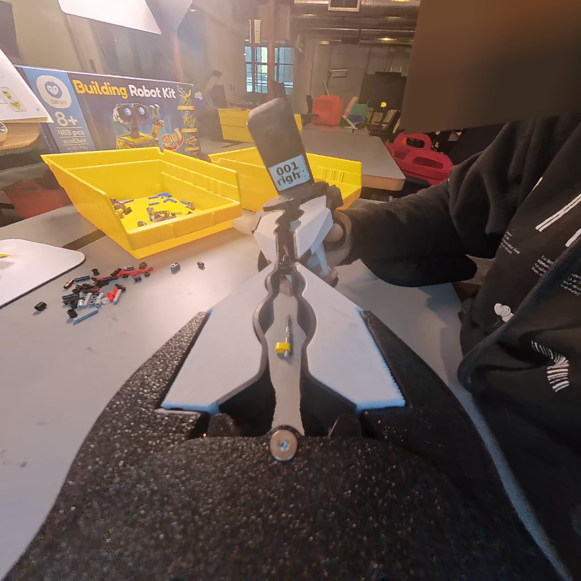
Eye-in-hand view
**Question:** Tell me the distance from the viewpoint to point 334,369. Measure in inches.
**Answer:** 2.9 inches

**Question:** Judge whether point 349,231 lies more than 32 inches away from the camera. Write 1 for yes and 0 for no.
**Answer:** 0

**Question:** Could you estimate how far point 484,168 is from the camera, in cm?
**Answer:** 29.7 centimeters

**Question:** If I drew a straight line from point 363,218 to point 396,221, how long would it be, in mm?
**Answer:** 53 millimeters

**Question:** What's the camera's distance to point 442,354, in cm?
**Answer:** 26.6 centimeters

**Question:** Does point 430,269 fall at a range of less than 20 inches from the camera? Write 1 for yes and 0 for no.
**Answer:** 1

